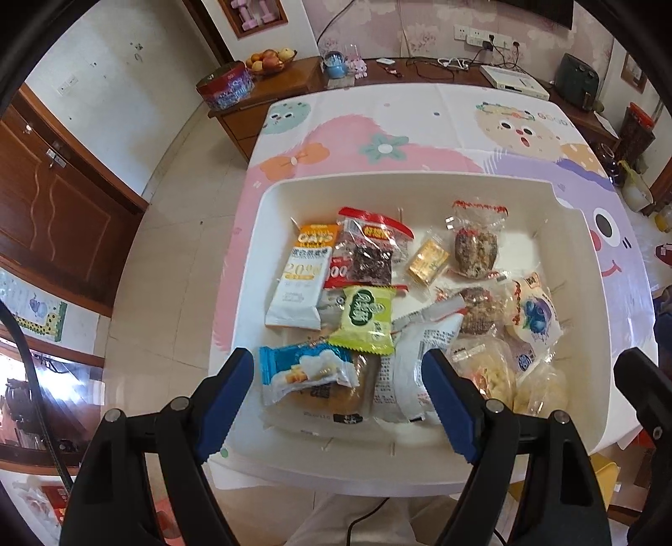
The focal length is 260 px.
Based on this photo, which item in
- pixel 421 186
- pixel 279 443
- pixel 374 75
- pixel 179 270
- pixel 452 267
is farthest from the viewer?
pixel 179 270

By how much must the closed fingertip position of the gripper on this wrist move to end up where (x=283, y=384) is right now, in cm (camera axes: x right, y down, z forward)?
(-3.7, 3.9, 4.9)

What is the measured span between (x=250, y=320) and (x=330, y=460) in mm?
132

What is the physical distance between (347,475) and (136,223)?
7.008ft

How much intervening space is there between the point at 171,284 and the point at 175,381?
0.516m

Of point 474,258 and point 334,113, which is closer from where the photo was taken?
point 474,258

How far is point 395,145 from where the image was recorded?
328 millimetres

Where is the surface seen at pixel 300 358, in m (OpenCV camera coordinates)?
(-0.025, 0.056, 0.189)

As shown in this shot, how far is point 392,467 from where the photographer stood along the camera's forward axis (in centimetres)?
15.3

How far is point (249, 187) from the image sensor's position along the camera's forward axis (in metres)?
0.362

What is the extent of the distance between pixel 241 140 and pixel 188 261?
0.687 metres

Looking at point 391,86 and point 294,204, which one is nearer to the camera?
point 294,204

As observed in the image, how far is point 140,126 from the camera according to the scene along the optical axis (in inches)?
51.58

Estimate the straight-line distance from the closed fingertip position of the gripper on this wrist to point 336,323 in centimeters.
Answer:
7.8

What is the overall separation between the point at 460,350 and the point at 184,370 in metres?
1.202

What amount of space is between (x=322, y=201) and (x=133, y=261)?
1763 millimetres

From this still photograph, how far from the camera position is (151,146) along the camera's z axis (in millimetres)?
1486

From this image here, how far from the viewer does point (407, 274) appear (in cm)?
25.1

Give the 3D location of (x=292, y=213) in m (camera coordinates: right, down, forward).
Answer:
(-0.044, -0.075, 0.263)

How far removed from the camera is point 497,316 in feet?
0.646

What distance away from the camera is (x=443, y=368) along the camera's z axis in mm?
93

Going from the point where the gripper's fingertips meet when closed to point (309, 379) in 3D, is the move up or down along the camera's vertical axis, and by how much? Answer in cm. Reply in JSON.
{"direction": "down", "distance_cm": 3.5}

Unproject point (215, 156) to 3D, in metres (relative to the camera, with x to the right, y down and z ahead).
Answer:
(-0.837, -0.903, 1.513)

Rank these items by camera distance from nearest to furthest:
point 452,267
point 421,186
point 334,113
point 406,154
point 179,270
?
point 421,186, point 452,267, point 406,154, point 334,113, point 179,270

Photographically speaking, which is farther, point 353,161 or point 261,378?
point 353,161

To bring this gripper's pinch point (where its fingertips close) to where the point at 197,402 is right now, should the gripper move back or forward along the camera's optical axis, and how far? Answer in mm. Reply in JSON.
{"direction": "back", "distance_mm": 58}

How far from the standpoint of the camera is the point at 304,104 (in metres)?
0.420
